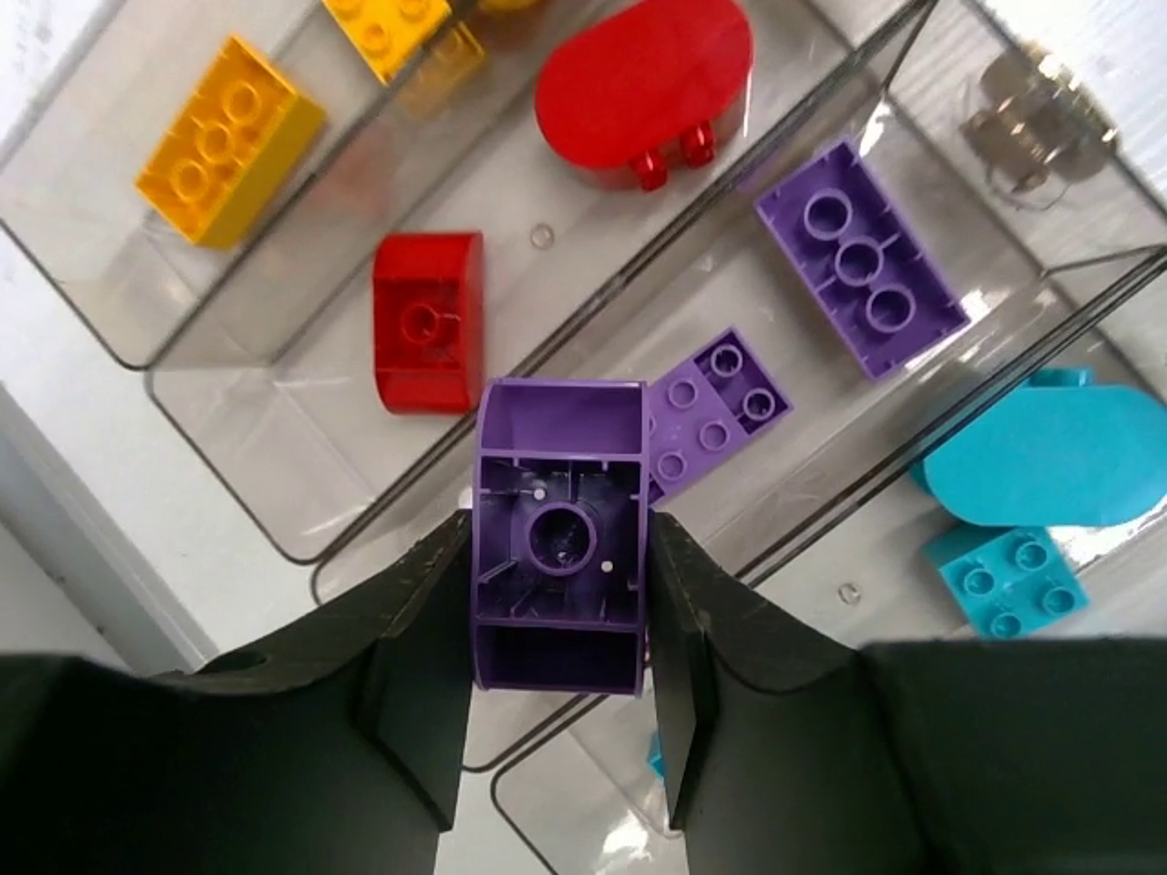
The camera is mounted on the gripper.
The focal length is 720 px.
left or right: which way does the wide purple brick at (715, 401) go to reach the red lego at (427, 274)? left
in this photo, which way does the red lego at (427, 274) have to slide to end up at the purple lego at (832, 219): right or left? right
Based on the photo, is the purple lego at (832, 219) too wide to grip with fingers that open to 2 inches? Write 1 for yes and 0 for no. 0
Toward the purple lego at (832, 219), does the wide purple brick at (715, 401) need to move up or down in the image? up
